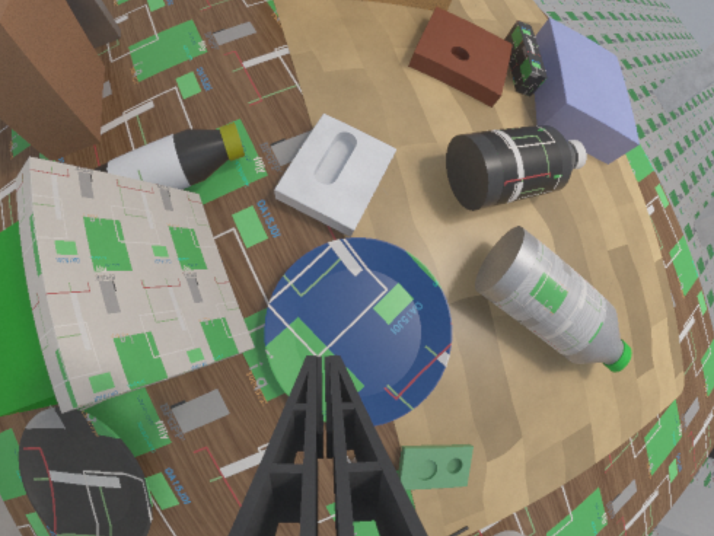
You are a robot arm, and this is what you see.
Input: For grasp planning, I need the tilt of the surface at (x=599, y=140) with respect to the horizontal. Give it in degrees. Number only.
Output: 90
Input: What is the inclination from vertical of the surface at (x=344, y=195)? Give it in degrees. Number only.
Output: 90
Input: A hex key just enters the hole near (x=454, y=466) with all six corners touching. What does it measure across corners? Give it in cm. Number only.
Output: 1.4
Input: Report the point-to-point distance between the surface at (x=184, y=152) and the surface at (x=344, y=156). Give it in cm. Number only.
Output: 13.3
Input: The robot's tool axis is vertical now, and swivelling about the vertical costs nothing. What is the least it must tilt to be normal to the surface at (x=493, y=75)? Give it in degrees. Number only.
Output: 0
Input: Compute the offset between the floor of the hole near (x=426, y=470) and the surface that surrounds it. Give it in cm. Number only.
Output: 0.5
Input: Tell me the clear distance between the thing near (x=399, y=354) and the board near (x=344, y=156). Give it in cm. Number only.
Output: 0.4
